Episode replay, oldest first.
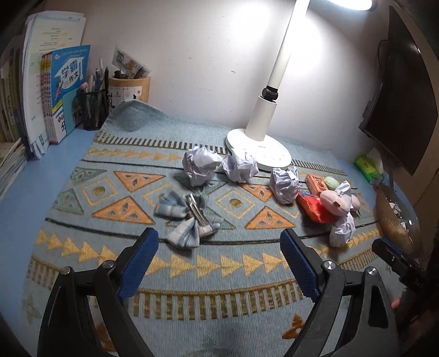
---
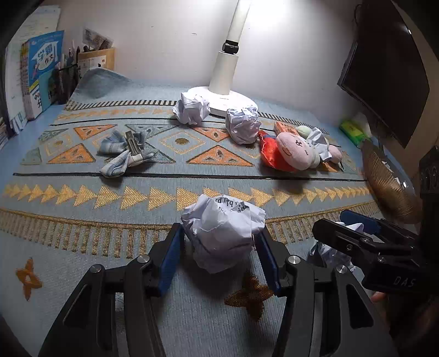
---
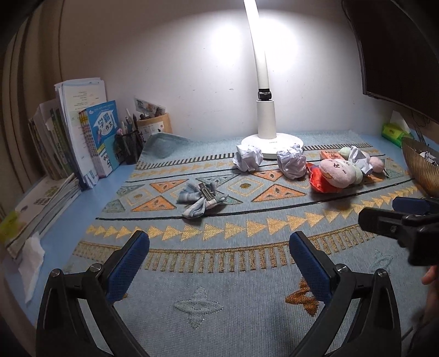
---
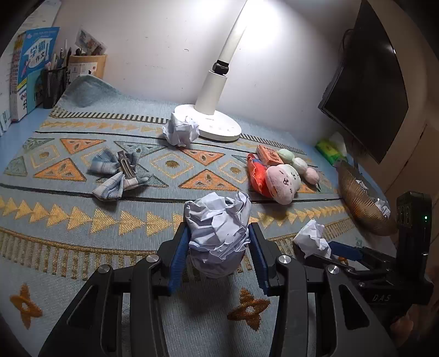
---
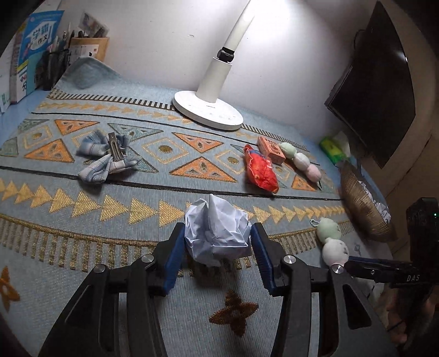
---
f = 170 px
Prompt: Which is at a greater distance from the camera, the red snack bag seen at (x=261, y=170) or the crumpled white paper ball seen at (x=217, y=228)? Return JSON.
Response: {"answer": "red snack bag"}

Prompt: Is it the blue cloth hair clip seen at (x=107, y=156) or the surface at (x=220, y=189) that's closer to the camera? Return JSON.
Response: {"answer": "blue cloth hair clip seen at (x=107, y=156)"}

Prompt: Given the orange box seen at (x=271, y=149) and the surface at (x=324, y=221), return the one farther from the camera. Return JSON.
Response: {"answer": "orange box seen at (x=271, y=149)"}

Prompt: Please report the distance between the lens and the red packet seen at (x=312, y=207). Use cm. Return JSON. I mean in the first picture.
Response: {"answer_cm": 22.3}

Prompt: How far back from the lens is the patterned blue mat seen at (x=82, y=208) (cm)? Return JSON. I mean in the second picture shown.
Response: {"answer_cm": 11.7}

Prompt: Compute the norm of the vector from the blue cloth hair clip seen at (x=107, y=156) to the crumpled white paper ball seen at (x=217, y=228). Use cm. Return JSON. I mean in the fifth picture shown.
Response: {"answer_cm": 12.6}

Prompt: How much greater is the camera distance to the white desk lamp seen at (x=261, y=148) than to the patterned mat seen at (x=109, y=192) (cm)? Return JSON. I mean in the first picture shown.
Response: {"answer_cm": 15.3}

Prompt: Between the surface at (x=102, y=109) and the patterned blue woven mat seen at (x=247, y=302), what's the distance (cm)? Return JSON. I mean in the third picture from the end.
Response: {"answer_cm": 53.0}

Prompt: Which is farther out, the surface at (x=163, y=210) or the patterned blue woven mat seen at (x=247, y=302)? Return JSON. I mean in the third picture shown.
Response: {"answer": "surface at (x=163, y=210)"}

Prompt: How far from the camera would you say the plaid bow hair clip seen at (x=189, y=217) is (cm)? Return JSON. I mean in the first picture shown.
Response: {"answer_cm": 19.1}

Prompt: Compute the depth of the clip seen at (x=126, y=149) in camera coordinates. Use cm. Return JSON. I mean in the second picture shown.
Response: {"answer_cm": 16.7}

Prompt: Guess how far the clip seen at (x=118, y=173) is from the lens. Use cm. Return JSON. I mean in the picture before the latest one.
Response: {"answer_cm": 15.6}

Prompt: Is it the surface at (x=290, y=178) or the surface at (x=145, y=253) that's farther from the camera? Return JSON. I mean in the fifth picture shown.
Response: {"answer": "surface at (x=290, y=178)"}

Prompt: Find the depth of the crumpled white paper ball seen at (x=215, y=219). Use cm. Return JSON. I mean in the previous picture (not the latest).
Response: {"answer_cm": 9.7}

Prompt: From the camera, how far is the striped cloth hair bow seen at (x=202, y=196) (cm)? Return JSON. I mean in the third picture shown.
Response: {"answer_cm": 24.5}

